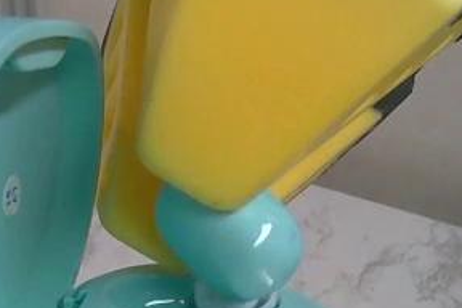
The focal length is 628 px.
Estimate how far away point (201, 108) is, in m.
0.070
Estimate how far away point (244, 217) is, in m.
0.075
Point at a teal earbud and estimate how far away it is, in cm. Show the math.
Position in the image: (234, 244)
Endpoints: (184, 264), (288, 211)
Size in pixels = sqrt((288 - 184)^2 + (264 - 211)^2) = 117 px
Real size: about 1.5 cm
Distance from the camera = focal length * real size / size in pixels = 628 * 1.5 / 117 = 8.1 cm
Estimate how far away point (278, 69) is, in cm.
6.8
